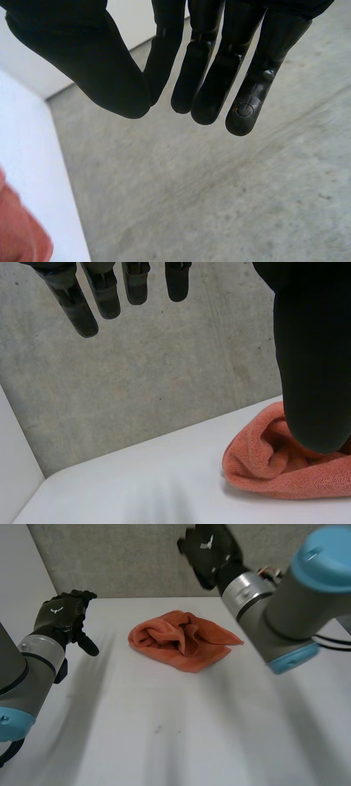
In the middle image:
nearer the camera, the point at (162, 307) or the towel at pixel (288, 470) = the towel at pixel (288, 470)
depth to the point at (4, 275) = 59.5 centimeters
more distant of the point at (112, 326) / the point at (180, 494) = the point at (112, 326)
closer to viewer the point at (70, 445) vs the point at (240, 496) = the point at (240, 496)
